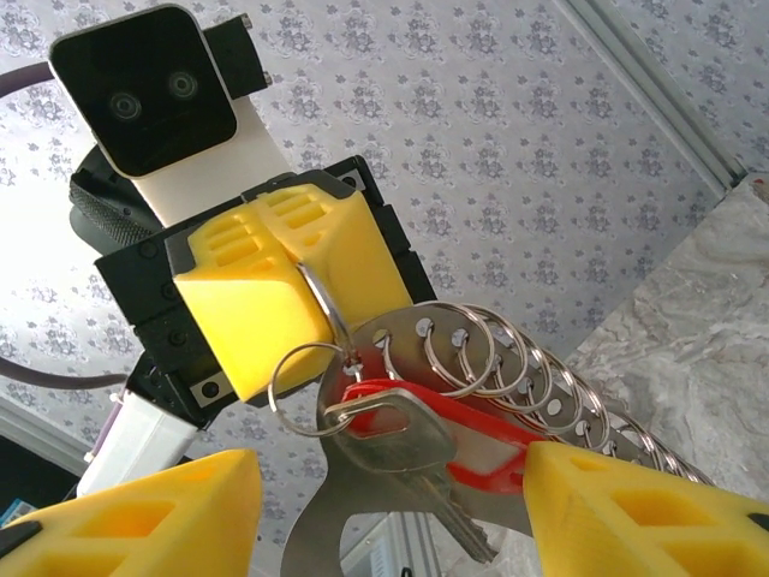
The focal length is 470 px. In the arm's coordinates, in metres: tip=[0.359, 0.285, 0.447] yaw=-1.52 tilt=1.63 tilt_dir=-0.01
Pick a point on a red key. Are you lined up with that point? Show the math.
Red key: pixel (493, 445)
Spot straight below the gripper: (391, 466)
Offset right in the image ~ 0.018 m
Offset up in the image ~ 0.000 m
Image right, in the arm's axes = (cos(yaw), sin(yaw)) = (cos(-1.52), sin(-1.52)) = (0.051, -0.999)
Image up, in the arm's axes = (-sin(yaw), cos(yaw)) = (0.999, 0.051)
Move = offset right * image right + offset up * image up = 0.018 * (0.051, -0.999) + 0.000 * (0.999, 0.051) = (0.001, -0.018) m
Target = tip + move = (0.359, 0.285) + (0.001, -0.018) = (0.360, 0.267) m
Length of the move = sqrt(0.001**2 + (-0.018)**2) = 0.018 m
Lined up (within 0.02 m)? 0.018 < 0.02, so yes
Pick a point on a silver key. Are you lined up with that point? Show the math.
Silver key: pixel (415, 453)
Spot straight below the gripper: (391, 466)
Offset right in the image ~ 0.006 m
Offset up in the image ~ -0.001 m
Image right, in the arm's axes = (cos(yaw), sin(yaw)) = (cos(-1.52), sin(-1.52)) = (0.051, -0.999)
Image up, in the arm's axes = (-sin(yaw), cos(yaw)) = (0.999, 0.051)
Move = offset right * image right + offset up * image up = 0.006 * (0.051, -0.999) + (-0.001) * (0.999, 0.051) = (-0.001, -0.006) m
Target = tip + move = (0.359, 0.285) + (-0.001, -0.006) = (0.358, 0.279) m
Length of the move = sqrt((-0.001)**2 + (-0.006)**2) = 0.006 m
Lined up (within 0.02 m)? 0.006 < 0.02, so yes
